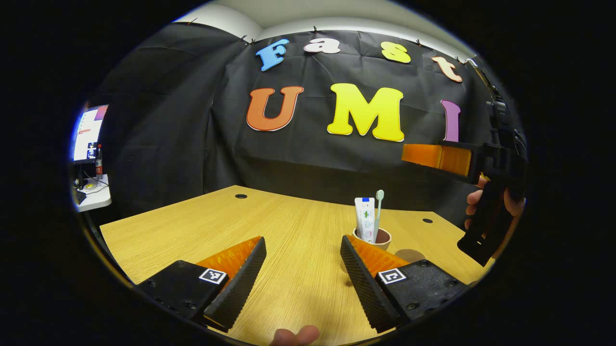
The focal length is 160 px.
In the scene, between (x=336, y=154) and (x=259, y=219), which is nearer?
(x=259, y=219)

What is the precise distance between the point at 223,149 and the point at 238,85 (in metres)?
0.411

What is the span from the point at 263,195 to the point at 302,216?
0.251 metres

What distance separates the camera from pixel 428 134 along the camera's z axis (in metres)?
0.513

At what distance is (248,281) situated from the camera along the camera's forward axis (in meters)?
0.082

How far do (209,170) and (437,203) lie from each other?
1212mm

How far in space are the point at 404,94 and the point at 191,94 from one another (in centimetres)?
102.6

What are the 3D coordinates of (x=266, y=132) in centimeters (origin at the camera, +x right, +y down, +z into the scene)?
(-18.5, -22.8, 66.5)

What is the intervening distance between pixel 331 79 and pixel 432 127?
1.789ft

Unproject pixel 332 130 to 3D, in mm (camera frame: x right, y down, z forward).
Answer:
(110, -220, 615)

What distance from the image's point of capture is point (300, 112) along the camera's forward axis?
0.637 meters

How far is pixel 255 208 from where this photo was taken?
50.3 cm

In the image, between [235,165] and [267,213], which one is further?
[235,165]

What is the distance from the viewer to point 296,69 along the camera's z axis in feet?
2.040

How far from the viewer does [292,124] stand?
647 mm

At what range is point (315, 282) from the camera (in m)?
0.205

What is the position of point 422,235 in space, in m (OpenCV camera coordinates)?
(0.376, 0.217, 0.361)

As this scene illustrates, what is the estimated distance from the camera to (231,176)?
725 mm

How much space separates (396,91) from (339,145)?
1.402ft

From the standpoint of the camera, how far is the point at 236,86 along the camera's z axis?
0.634m

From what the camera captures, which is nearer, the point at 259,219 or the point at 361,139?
the point at 259,219
